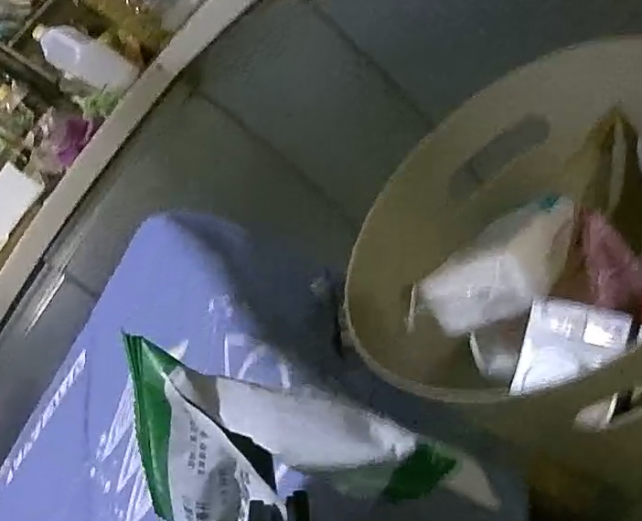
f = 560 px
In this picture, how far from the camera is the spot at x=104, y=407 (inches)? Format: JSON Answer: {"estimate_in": 14.4}
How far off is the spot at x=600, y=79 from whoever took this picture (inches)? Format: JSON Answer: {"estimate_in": 10.5}
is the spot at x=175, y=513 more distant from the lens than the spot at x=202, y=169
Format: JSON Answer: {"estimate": false}
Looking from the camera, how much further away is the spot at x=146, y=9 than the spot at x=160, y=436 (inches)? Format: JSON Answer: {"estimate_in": 34.2}
